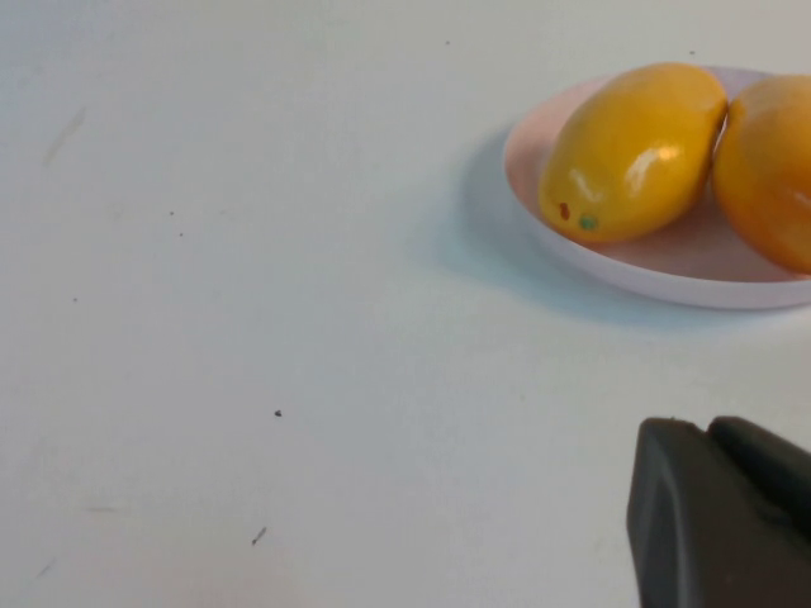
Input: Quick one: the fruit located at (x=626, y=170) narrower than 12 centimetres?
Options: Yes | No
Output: Yes
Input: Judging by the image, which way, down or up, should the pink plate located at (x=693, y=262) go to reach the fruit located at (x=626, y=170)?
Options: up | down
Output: up
